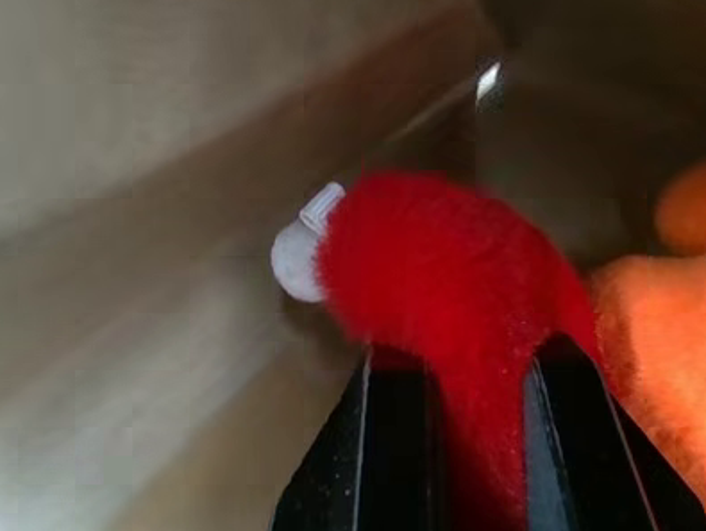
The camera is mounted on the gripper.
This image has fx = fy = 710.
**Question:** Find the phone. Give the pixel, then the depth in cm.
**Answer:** No phone visible

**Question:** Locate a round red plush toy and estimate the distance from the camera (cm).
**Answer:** (437, 274), 8.7 centimeters

